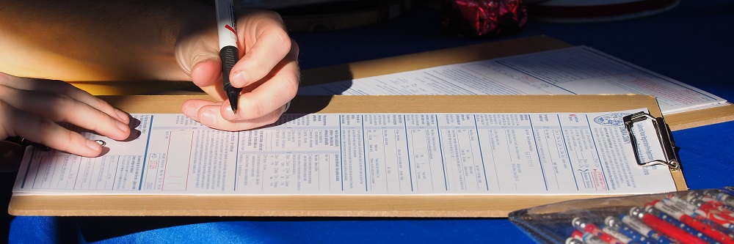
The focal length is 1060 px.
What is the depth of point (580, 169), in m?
0.611
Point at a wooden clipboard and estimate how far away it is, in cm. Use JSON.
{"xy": [337, 202], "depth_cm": 58.3}
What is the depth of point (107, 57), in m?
0.797
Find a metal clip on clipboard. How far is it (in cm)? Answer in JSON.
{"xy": [661, 139], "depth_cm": 63.7}
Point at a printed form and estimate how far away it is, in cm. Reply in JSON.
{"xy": [362, 155], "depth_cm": 62.4}
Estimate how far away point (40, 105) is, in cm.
63.4
